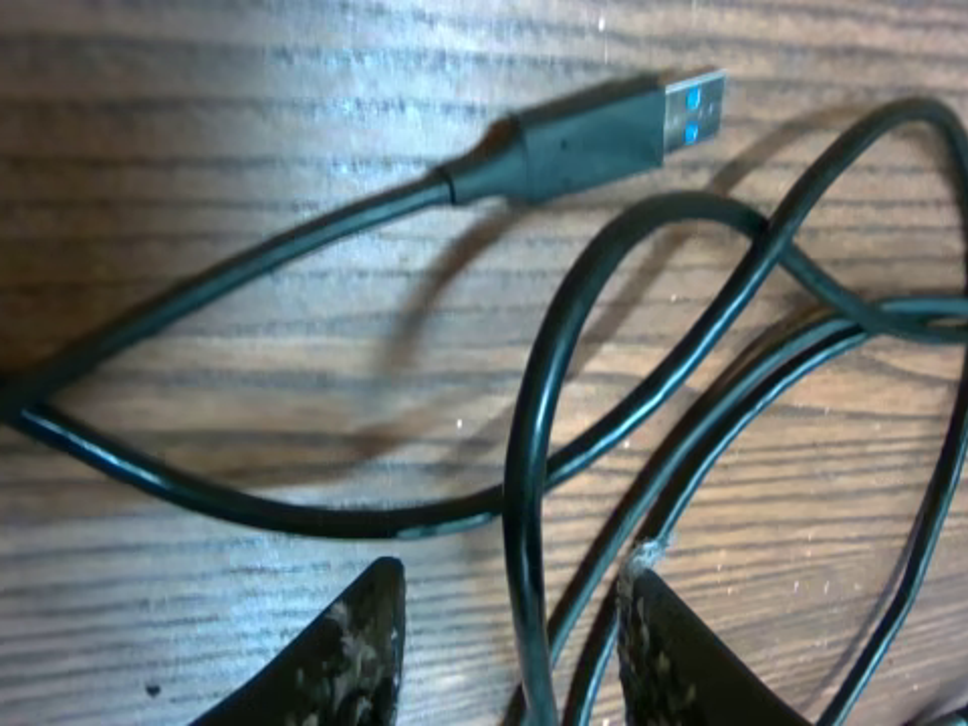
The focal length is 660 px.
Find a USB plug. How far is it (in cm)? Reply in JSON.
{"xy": [593, 138], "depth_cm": 10.1}
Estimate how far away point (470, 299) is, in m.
0.111
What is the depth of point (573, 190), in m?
0.105
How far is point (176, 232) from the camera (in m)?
0.090
